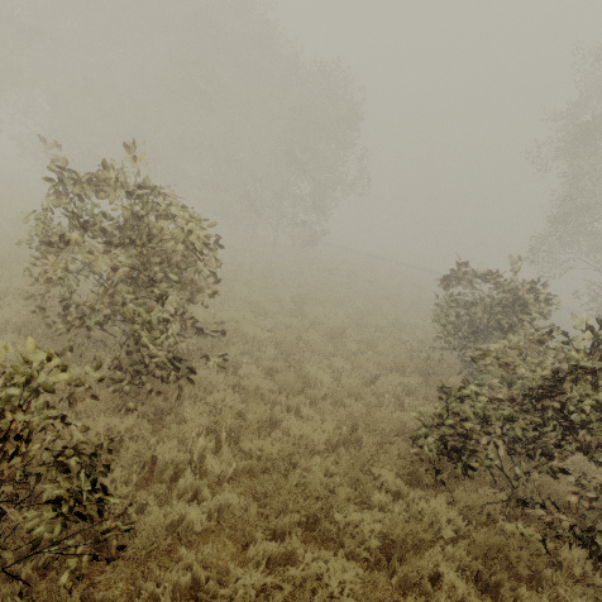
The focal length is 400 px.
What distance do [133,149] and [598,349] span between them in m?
7.10

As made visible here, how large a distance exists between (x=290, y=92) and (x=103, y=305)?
25627 mm

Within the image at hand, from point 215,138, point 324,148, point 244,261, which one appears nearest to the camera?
point 244,261

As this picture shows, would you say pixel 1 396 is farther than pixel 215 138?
No

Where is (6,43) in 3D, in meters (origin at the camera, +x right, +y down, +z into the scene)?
(-15.81, -13.70, 21.83)

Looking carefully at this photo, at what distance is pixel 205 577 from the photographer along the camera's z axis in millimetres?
3796

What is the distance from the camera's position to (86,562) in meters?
3.54

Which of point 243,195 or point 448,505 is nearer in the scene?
point 448,505

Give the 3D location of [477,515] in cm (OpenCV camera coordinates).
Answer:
(258, 317, 592)

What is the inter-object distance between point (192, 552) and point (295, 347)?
6.23 m

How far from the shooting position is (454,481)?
6.48 m

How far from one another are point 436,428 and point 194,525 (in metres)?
3.89

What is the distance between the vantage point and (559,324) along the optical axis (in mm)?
29202

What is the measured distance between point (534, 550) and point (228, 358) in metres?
5.93

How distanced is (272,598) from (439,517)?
2.60 m

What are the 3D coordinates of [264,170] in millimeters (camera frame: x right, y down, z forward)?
(-2826, -9622, 31282)

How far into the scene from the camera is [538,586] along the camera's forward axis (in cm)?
518

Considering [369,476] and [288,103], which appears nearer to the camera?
[369,476]

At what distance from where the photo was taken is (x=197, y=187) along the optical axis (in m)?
28.7

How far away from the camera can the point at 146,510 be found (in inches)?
164

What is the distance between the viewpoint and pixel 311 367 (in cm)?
905

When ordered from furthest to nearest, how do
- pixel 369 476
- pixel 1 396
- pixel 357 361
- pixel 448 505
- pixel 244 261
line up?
pixel 244 261, pixel 357 361, pixel 448 505, pixel 369 476, pixel 1 396

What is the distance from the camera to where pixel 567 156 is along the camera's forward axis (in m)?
20.1
